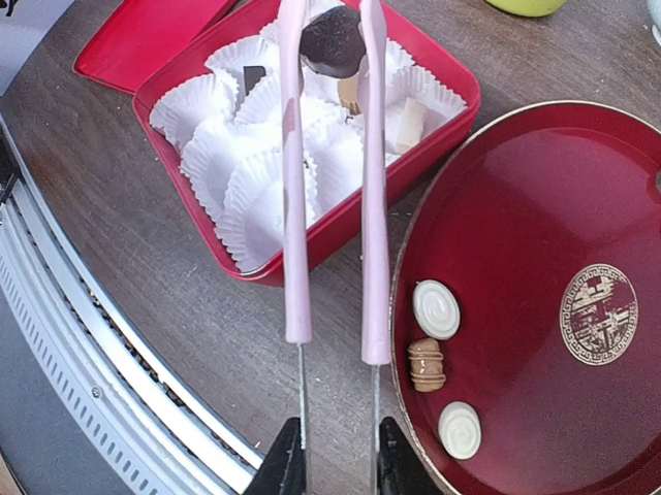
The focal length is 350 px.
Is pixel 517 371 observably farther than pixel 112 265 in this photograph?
No

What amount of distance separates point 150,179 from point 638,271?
1.307ft

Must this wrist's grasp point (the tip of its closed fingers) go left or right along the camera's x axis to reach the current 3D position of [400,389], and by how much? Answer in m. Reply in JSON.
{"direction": "right", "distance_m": 0.035}

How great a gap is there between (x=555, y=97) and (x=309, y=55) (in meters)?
0.23

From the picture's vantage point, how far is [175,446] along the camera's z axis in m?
0.23

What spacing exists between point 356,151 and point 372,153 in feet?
0.49

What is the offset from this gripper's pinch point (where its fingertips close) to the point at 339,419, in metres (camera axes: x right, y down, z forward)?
(0.001, 0.061, 0.120)

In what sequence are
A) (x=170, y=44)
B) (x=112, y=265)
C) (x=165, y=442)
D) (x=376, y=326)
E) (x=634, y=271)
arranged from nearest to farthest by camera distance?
(x=376, y=326) < (x=634, y=271) < (x=165, y=442) < (x=112, y=265) < (x=170, y=44)

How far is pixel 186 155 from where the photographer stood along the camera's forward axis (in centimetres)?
23.1

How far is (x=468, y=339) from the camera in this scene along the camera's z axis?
0.21 meters

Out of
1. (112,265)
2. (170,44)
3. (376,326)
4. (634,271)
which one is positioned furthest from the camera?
(170,44)

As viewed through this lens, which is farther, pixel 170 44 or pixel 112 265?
pixel 170 44

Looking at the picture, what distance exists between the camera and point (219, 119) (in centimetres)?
24.0

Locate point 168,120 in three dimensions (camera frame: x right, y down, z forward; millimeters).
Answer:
(-134, -100, 248)

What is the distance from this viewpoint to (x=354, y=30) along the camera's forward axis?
0.10m

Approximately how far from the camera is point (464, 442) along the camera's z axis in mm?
182

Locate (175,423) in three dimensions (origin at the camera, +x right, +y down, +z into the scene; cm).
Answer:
(-12.5, 13.9, 22.8)

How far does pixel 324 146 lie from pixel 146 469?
0.971ft

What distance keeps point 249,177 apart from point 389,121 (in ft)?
0.34

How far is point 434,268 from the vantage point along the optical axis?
217 mm

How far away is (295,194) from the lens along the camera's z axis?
8.3 cm

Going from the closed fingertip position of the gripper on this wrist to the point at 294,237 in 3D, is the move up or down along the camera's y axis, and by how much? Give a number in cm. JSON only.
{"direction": "up", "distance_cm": 5.6}

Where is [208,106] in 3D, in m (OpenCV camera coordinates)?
(-0.101, -0.109, 0.250)

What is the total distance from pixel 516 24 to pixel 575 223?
0.616 ft

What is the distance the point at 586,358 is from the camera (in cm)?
18.7

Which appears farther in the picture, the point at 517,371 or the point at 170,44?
the point at 170,44

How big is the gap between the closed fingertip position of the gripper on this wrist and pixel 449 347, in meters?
0.13
